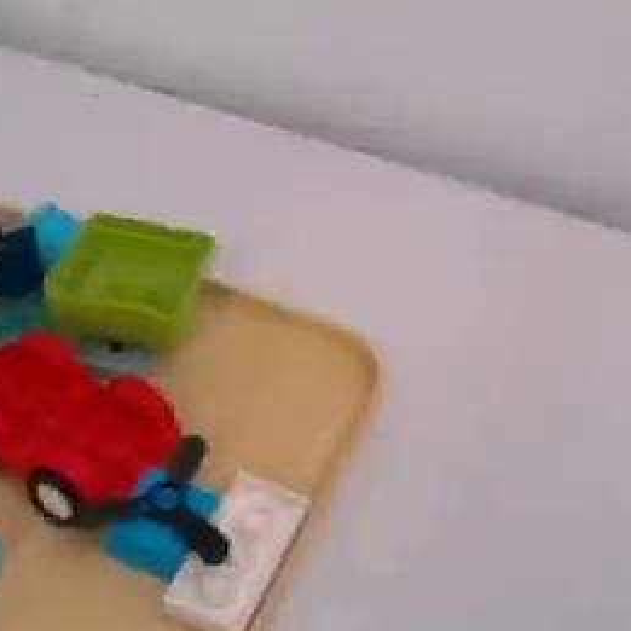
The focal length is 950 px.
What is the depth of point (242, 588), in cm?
35.4
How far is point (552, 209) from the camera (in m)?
0.65
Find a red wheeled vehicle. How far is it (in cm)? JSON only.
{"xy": [27, 412], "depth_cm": 38.9}
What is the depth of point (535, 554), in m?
0.40
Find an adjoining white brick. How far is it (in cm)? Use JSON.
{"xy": [259, 516], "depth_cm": 38.1}
